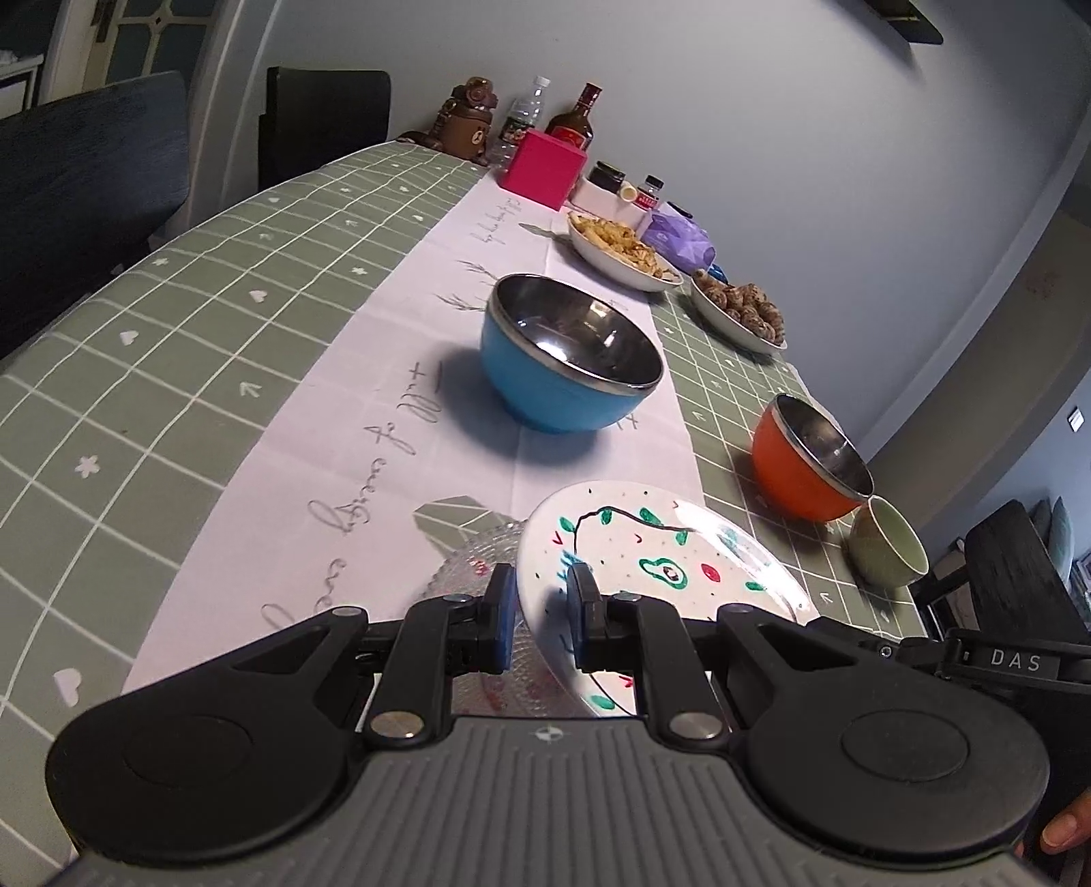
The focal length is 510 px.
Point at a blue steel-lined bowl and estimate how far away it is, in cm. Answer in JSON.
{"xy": [543, 374], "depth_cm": 29.8}
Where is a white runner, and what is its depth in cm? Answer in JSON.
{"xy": [395, 423], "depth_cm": 29.8}
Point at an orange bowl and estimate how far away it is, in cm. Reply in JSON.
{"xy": [812, 475], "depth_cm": 37.6}
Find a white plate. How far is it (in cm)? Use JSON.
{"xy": [641, 540], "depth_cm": 20.2}
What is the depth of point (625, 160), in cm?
100.1
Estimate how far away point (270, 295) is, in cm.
32.8
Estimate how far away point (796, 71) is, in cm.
81.7
